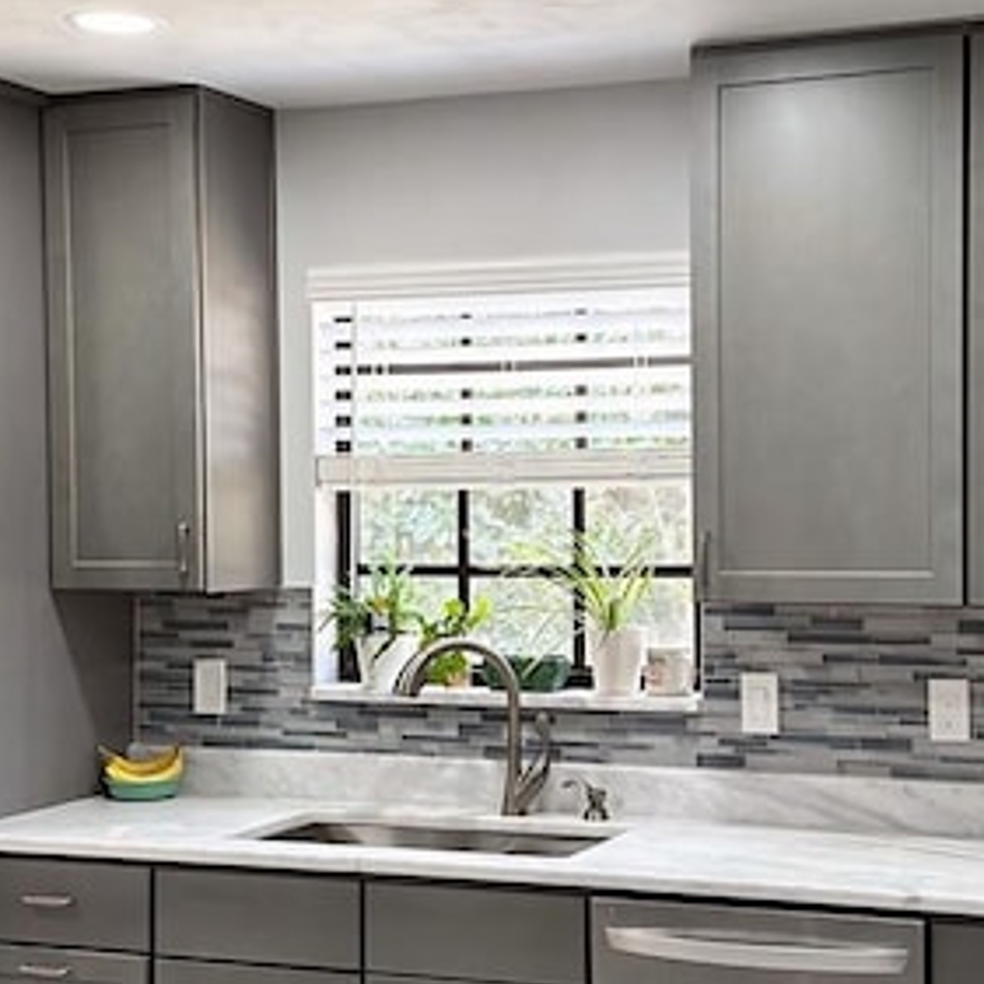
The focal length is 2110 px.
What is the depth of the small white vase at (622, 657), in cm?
446.1
